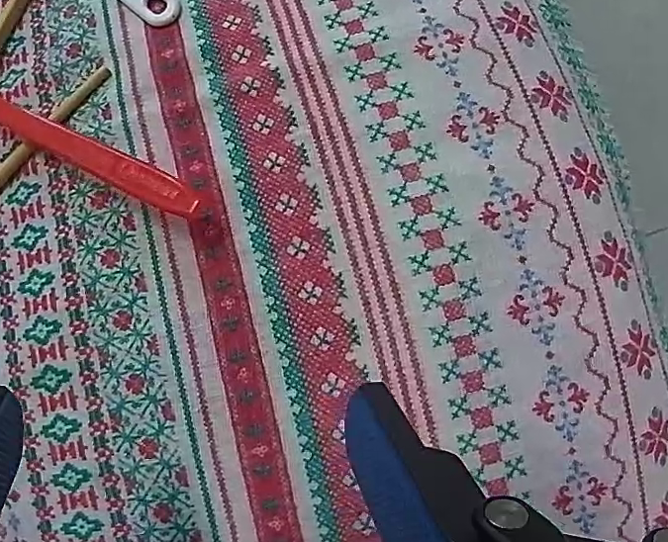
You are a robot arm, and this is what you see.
Q: What's the depth to the point at (193,83)?
A: Around 21.0cm.
Q: farther from camera: the point at (99,54) or the point at (171,466)?
A: The point at (99,54).
Q: How far away does the point at (357,157) sit from the point where this was shot?
A: Around 19.9cm.
Q: Report the point-to-point distance between the point at (193,83) and the point at (240,452).
A: Around 13.0cm.
